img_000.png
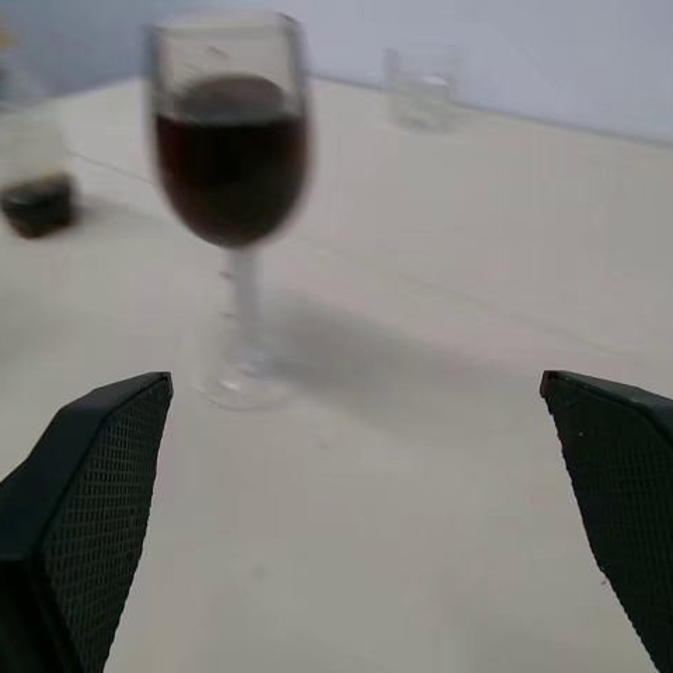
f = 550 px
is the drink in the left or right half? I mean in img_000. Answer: left
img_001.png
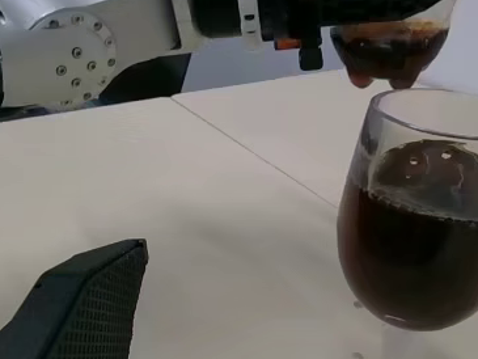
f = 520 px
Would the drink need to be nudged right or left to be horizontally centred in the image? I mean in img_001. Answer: left
